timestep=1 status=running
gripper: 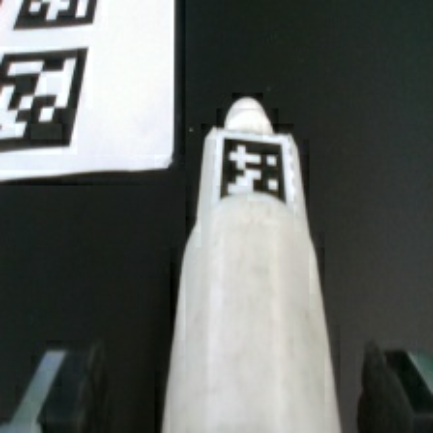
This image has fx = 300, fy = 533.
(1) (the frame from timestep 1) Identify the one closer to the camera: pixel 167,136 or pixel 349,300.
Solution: pixel 349,300
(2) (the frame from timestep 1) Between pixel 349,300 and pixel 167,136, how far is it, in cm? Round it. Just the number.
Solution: 9
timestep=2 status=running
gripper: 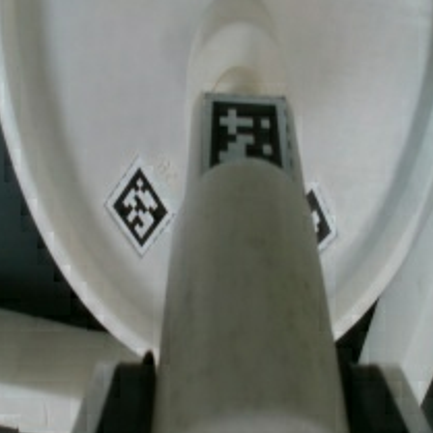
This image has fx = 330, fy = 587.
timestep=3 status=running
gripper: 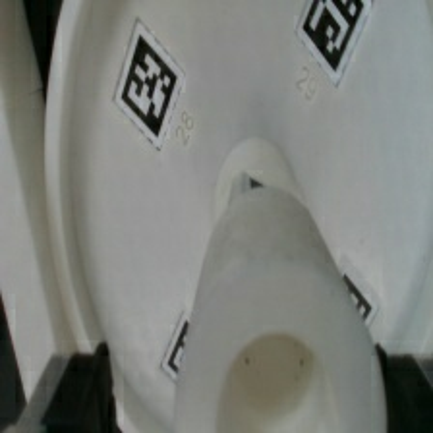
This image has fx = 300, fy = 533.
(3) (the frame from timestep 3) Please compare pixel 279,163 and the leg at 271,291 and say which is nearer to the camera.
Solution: leg at 271,291
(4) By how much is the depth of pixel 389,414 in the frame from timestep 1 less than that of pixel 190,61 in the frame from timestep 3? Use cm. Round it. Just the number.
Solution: 7
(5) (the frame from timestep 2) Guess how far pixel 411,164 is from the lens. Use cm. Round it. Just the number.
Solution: 16
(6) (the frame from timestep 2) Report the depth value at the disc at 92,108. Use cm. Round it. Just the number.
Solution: 15
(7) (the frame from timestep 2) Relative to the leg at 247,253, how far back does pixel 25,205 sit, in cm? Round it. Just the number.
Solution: 10
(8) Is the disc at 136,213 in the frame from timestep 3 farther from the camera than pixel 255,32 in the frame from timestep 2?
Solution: yep
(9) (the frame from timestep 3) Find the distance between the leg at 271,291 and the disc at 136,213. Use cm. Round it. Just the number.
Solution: 11
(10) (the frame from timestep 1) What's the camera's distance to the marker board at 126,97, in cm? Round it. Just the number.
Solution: 16
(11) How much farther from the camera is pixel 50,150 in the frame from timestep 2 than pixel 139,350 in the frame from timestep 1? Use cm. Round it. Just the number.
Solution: 4
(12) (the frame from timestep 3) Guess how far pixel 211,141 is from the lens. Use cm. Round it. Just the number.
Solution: 15
